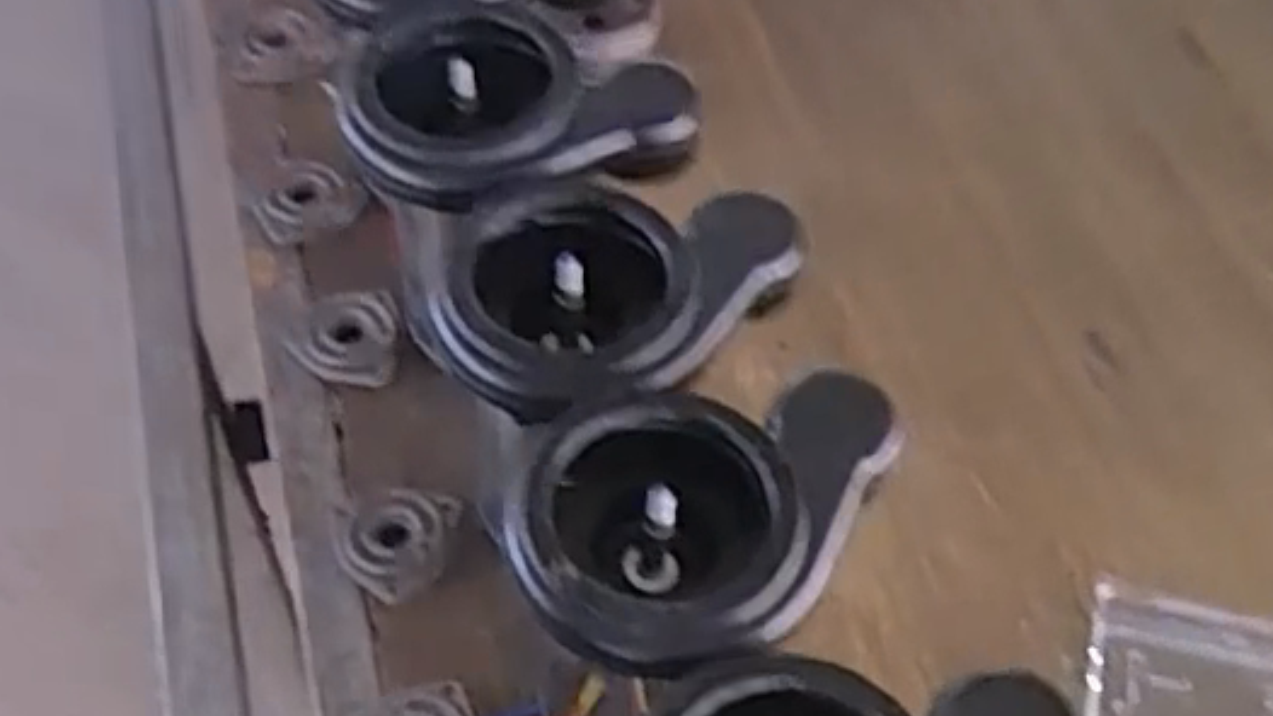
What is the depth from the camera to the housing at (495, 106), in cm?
67.6
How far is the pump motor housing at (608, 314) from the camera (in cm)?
62.1
